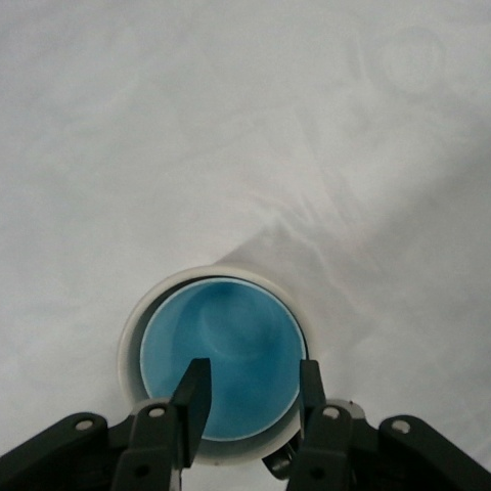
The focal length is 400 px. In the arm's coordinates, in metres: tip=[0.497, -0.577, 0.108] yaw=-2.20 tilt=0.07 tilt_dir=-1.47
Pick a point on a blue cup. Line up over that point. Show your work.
Blue cup: pixel (224, 353)
Spot straight below the gripper: (255, 344)
Offset right in the image ≈ -0.019 m
Offset up in the image ≈ -0.006 m
Image right, in the arm's axes = (cos(yaw), sin(yaw)) = (cos(-2.20), sin(-2.20)) = (-0.589, -0.808)
Image up, in the arm's axes = (-sin(yaw), cos(yaw)) = (0.808, -0.589)
Move = offset right · image right + offset up · image up = -0.019 · (-0.589, -0.808) + (-0.006) · (0.808, -0.589) = (0.006, 0.019) m
New position = tip + move = (0.497, -0.577) + (0.006, 0.019) = (0.503, -0.558) m
Distance to move = √(0.006² + 0.019²) = 0.01992 m
Lined up before the move (within 0.02 m)? 0.01992 < 0.02, so yes
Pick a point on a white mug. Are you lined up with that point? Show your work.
White mug: pixel (132, 338)
Spot straight below the gripper: (255, 344)
Offset right in the image ≈ -0.056 m
Offset up in the image ≈ 0.022 m
Image right, in the arm's axes = (cos(yaw), sin(yaw)) = (cos(-2.20), sin(-2.20)) = (-0.589, -0.808)
Image up, in the arm's axes = (-sin(yaw), cos(yaw)) = (0.808, -0.589)
Move = offset right · image right + offset up · image up = -0.056 · (-0.589, -0.808) + 0.022 · (0.808, -0.589) = (0.051, 0.032) m
New position = tip + move = (0.497, -0.577) + (0.051, 0.032) = (0.548, -0.545) m
Distance to move = √(0.051² + 0.032²) = 0.060 m
Lined up (within 0.02 m)? 0.060 ≥ 0.02, so no
